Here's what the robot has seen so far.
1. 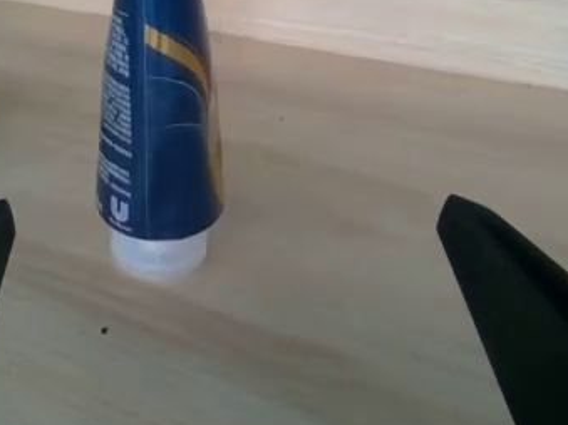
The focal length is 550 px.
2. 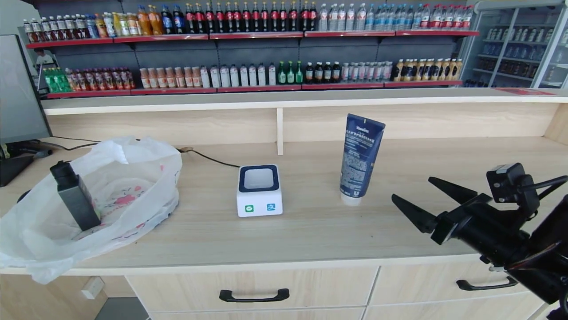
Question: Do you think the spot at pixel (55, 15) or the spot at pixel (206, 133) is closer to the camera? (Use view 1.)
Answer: The spot at pixel (206, 133)

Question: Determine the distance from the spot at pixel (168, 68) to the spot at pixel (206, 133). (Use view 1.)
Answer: About 33 millimetres

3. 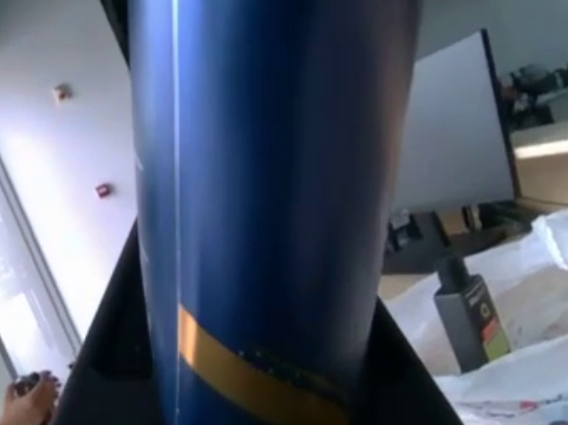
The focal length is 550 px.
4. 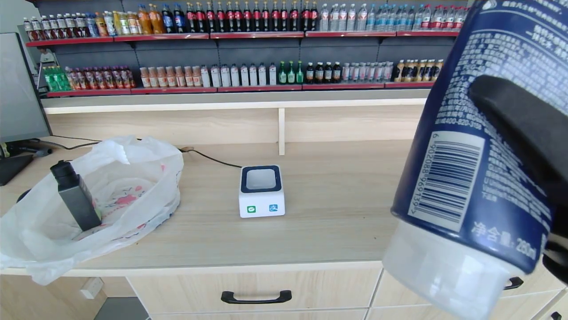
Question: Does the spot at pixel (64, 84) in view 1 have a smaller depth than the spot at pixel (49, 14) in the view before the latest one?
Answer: Yep

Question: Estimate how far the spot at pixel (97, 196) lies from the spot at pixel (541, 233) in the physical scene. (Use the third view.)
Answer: About 3441 millimetres

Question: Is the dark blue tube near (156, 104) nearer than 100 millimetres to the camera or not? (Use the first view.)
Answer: Nope

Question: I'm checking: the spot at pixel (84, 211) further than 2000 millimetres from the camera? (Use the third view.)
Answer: Yep

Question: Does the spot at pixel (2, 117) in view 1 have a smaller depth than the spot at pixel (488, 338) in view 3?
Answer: Yep

